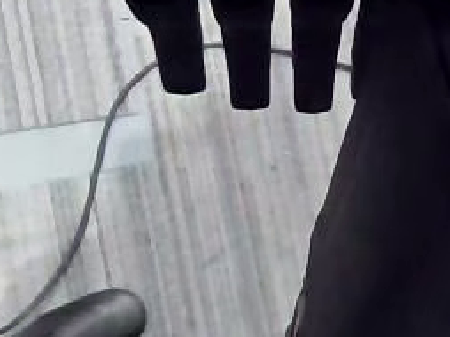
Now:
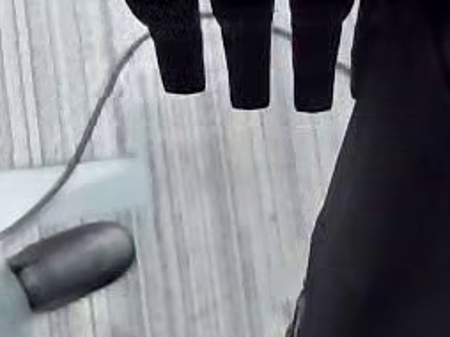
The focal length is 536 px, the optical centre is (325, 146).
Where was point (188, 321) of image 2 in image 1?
[198, 269]
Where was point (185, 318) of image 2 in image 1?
[195, 265]
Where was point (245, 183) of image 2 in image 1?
[244, 136]
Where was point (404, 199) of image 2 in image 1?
on the gripper
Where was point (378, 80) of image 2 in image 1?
on the gripper
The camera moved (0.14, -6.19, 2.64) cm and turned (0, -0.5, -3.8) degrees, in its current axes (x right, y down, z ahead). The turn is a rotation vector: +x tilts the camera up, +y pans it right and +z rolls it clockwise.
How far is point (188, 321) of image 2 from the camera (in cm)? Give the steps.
In image 1: (198, 269)
Lens distortion: small
Without the rotation = (198, 269) rotated by (0, 0.5, 3.8) degrees = (195, 260)
Shift in y = 260 - 321 = -61 px
Pixels from centre = 260 - 146 = 114 px
Depth = (focal length · move down - pixels from centre · move ahead) / shift = (536 · (-6.19) - 114 · 2.64) / (-61) = (-3317.84 - 300.96) / (-61) = -3618.8 / (-61) = 59.3 cm
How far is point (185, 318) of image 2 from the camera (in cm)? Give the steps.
In image 1: (195, 265)
Lens distortion: small
Without the rotation = (195, 265) rotated by (0, 0.5, 3.8) degrees = (192, 256)
Shift in y = 256 - 318 = -62 px
Pixels from centre = 256 - 146 = 110 px
Depth = (focal length · move down - pixels from centre · move ahead) / shift = (536 · (-6.19) - 110 · 2.64) / (-62) = (-3317.84 - 290.4) / (-62) = -3608.24 / (-62) = 58.2 cm
